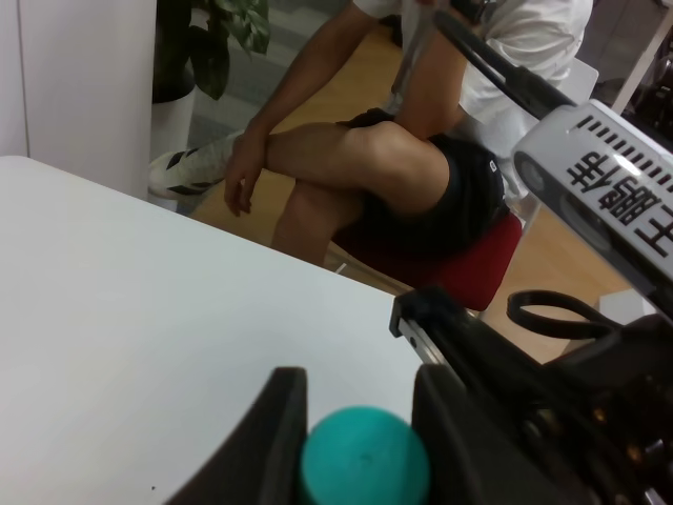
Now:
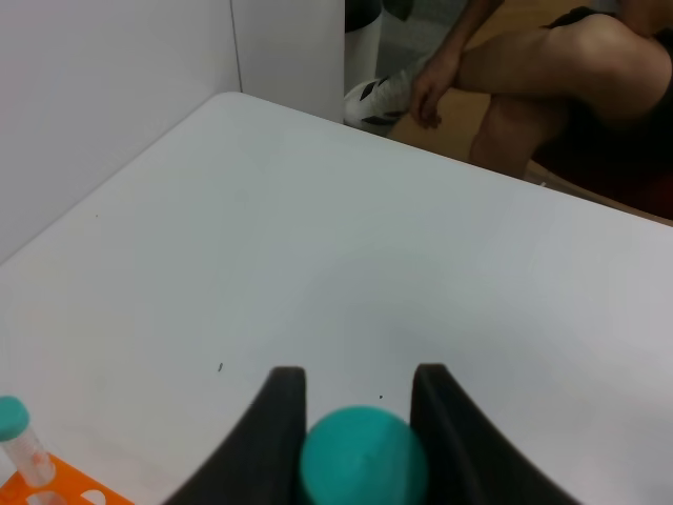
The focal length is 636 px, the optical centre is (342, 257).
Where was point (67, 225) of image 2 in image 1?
out of view
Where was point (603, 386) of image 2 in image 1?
hidden
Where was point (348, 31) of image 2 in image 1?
[156, 102]
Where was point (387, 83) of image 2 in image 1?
[196, 155]
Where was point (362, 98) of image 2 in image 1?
[168, 167]
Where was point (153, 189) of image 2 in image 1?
out of view
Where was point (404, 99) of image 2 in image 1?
[212, 172]
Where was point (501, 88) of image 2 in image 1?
[304, 176]
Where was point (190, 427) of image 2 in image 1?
out of view
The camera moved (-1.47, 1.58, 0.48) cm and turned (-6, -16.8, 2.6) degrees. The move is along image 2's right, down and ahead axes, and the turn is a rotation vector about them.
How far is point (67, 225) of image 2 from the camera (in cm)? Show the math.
Same point in image 1: out of view, so can't triangulate
Depth by eye ≈ 54.6 cm
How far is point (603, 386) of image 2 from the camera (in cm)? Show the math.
Same point in image 1: hidden, so can't triangulate
Depth by eye ≈ 47.2 cm
